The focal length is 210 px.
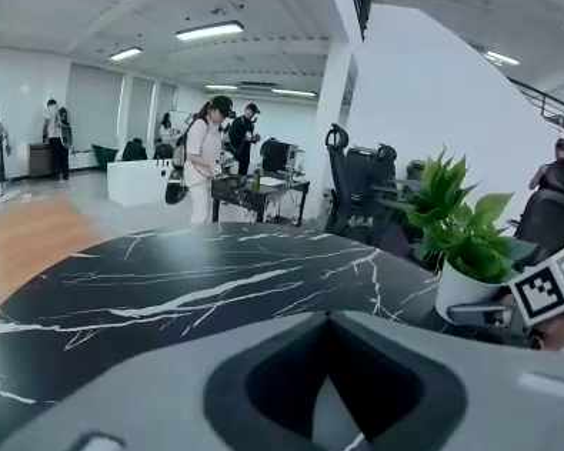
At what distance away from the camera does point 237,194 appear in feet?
5.54

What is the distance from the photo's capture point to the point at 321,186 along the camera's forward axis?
2.77m

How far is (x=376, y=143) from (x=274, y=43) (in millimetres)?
2379

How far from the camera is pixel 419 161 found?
2.38 m

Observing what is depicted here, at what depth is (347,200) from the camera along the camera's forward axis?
136.5cm

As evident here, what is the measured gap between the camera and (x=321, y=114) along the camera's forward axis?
8.169ft

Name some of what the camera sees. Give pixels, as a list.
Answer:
- plant (464,227)

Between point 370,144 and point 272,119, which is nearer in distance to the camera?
point 370,144

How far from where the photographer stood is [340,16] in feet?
5.18

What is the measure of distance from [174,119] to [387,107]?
5.42m

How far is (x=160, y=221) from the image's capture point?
114.53 inches

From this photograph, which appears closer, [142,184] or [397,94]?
[397,94]

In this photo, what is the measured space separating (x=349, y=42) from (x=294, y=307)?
10.147ft

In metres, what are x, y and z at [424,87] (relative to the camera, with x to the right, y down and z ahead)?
(2.145, -2.173, 2.489)

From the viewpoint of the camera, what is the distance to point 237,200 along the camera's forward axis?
170.1 centimetres

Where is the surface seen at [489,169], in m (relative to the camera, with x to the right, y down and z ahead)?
(3.316, -0.895, 2.426)

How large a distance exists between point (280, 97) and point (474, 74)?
447.6cm

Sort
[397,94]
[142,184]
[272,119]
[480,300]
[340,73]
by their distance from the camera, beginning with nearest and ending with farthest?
[480,300] → [340,73] → [397,94] → [142,184] → [272,119]
